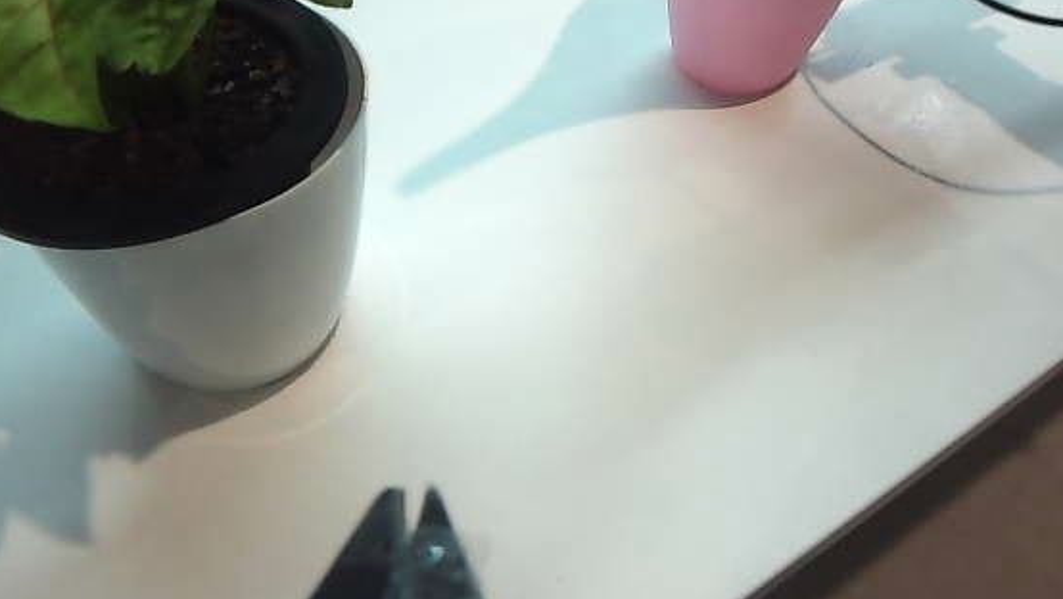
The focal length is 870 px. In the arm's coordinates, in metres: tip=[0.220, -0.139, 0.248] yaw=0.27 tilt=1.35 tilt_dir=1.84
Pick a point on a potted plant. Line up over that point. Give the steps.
Potted plant: pixel (175, 154)
Spot straight below the gripper: below the image
Offset right in the image ≈ -0.095 m
Offset up in the image ≈ 0.169 m
Image right, in the arm's axes = (cos(yaw), sin(yaw)) = (cos(0.27), sin(0.27)) = (0.964, 0.267)
Image up, in the arm's axes = (-sin(yaw), cos(yaw)) = (-0.267, 0.964)
Move = offset right × image right + offset up × image up = -0.095 × (0.964, 0.267) + 0.169 × (-0.267, 0.964) = (-0.137, 0.138) m
New position = tip + move = (0.220, -0.139) + (-0.137, 0.138) = (0.083, -0.001) m
Length of the move = √((-0.137)² + 0.138²) = 0.194 m
Already lined up (within 0.02 m)? 0.194 ≥ 0.02, so no
